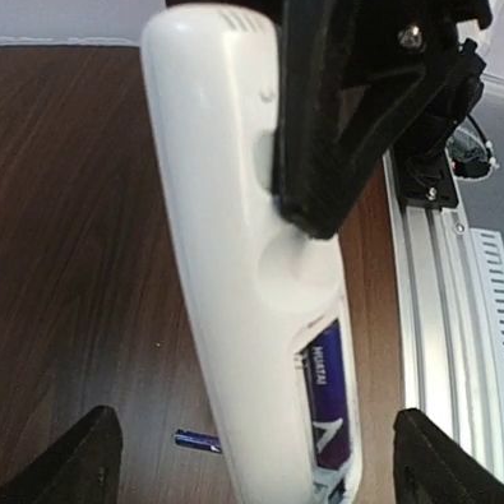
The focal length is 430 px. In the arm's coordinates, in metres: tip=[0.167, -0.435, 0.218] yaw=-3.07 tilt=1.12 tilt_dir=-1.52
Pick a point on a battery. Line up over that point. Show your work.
Battery: at (324, 375)
Going straight down, the gripper lands at: (256, 433)
Gap right in the image ≈ 0.016 m
Gap up in the image ≈ 0.013 m
Image right, in the arm's axes = (cos(yaw), sin(yaw)) = (cos(-3.07), sin(-3.07)) = (-0.997, -0.072)
Image up, in the arm's axes = (-sin(yaw), cos(yaw)) = (0.072, -0.997)
Move = gap right × image right + gap up × image up = 0.016 × (-0.997, -0.072) + 0.013 × (0.072, -0.997) = (-0.015, -0.014) m
New position = tip + move = (0.167, -0.435) + (-0.015, -0.014) = (0.152, -0.449) m
Length of the move = √((-0.015)² + (-0.014)²) = 0.021 m
Lined up already (within 0.02 m)? 0.021 ≥ 0.02, so no
